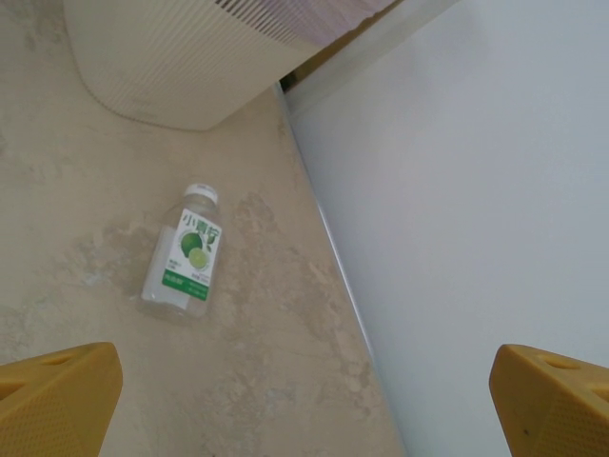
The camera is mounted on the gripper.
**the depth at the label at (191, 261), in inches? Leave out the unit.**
15.6

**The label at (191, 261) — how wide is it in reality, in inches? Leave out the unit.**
2.1

